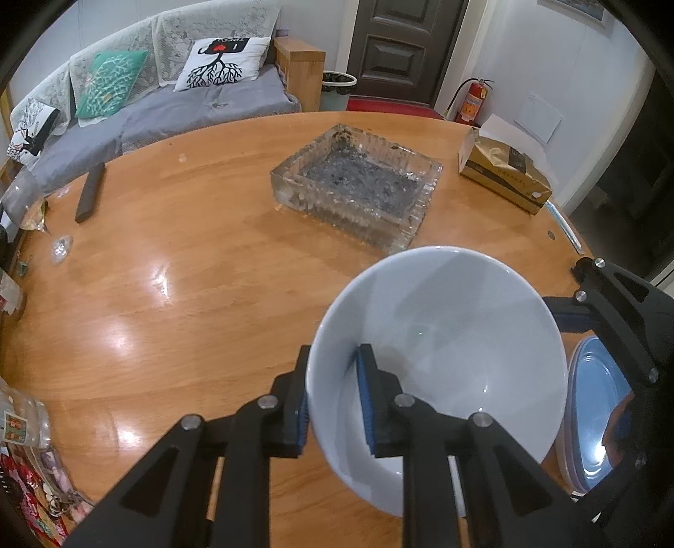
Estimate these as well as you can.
Depth to point (410, 207), please. Use a full sentence.
The estimated depth of point (410, 207) from the camera is 23.0 centimeters.

which is nearer, point (299, 140) or point (374, 82)
Use a full sentence.
Between point (299, 140) and point (374, 82), the one that comes first in depth is point (299, 140).

What depth would a depth sensor at the camera report for point (399, 98)? Tell me briefly.
Point (399, 98) has a depth from the camera of 166.3 centimeters.

Point (305, 132) is how far from the camera? Tell me briefly.
The camera is separated from point (305, 132) by 35.7 centimeters.

Please report the distance between the lens and point (215, 326). Tell me briefly.
The picture puts point (215, 326) at a depth of 19.1 centimeters.

How far away from the viewer does point (238, 204) sit? Use a full sentence.
In this image, the depth of point (238, 204) is roughly 26.1 centimeters.

Please compute the straight-line distance between point (410, 207) and point (299, 140). Use a full sentence.
Point (299, 140) lies at a distance from point (410, 207) of about 22.1 centimeters.

